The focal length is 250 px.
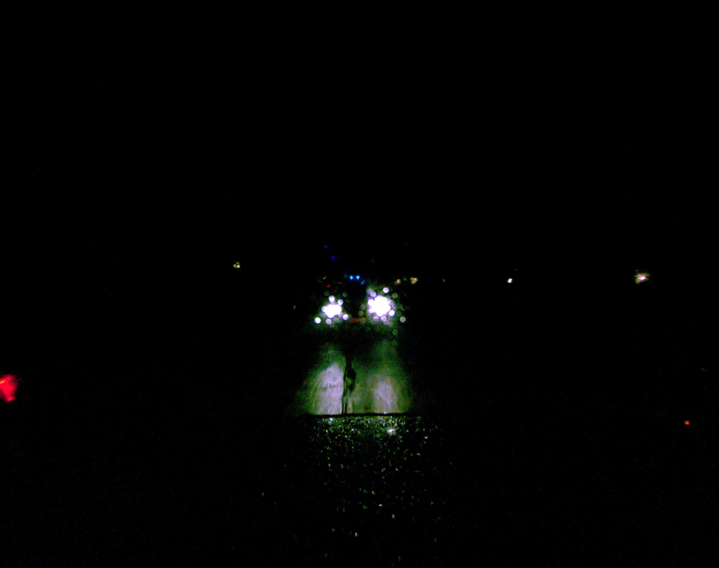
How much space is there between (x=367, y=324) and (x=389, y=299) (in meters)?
17.9

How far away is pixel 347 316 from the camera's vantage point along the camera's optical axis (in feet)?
24.4

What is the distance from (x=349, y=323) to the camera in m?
7.08

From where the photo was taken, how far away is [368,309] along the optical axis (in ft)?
24.4

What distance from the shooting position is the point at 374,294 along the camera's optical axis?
911cm

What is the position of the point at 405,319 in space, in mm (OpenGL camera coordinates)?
(1996, -1433, -11254)

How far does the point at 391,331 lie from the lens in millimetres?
8540

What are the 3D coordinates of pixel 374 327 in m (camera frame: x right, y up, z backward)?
(0.38, -1.18, -7.32)

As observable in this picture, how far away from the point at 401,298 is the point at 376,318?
18.5 m

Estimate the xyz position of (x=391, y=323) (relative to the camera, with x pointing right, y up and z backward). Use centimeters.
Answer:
(124, -148, -1025)

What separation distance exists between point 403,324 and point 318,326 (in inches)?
133

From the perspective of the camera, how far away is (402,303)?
1967 cm

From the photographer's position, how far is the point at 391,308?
635 inches

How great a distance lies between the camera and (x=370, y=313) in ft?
24.1

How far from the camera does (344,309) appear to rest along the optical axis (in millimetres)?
7393
